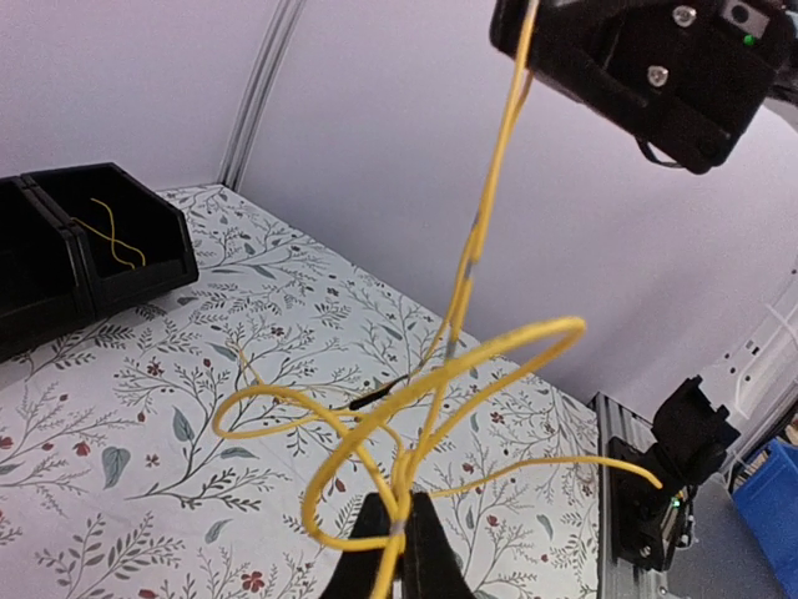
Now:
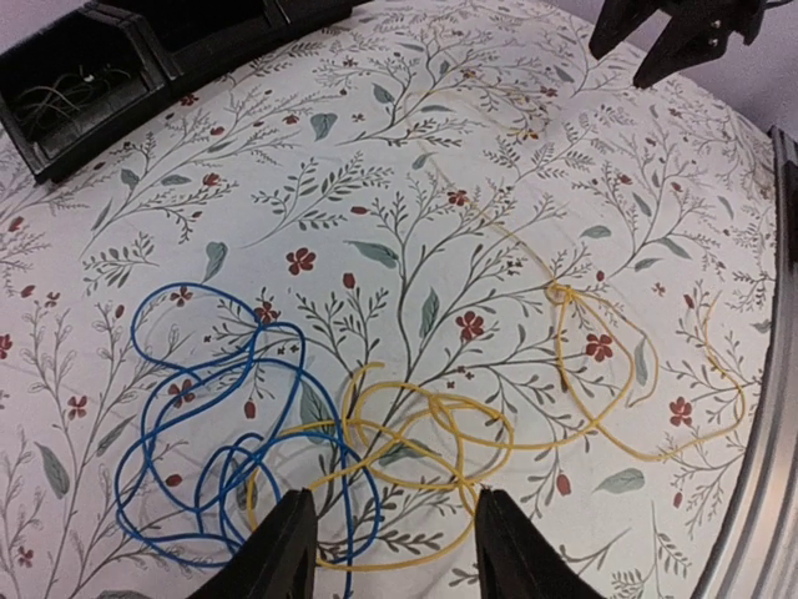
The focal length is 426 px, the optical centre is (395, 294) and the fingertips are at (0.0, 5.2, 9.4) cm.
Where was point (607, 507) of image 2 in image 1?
out of view
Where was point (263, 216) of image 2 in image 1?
[47, 585]
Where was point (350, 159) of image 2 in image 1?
[140, 522]
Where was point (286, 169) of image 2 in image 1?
[71, 524]
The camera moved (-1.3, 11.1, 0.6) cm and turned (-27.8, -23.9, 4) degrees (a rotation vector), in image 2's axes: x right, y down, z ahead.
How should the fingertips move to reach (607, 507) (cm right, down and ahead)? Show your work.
Match in image 1: out of view, so can't triangulate
Depth ≈ 16.8 cm
Right of the camera ≈ 10.1 cm
Down from the camera ≈ 10.1 cm
From the fingertips = (right, down, depth) - fingertips = (10.1, 10.1, 16.8) - (0.0, 5.2, 9.4) = (10.1, 4.9, 7.4) cm
Between the fingers? no
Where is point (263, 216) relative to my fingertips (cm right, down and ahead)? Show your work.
Match in image 1: (47, 585)
Lens distortion: too large to triangulate
Depth ≈ 24.0 cm
Right of the camera ≈ -7.7 cm
Down from the camera ≈ -4.6 cm
From the fingertips = (right, down, depth) - fingertips = (-7.7, -4.6, 24.0) - (0.0, 5.2, 9.4) = (-7.7, -9.8, 14.6) cm
Between the fingers? no
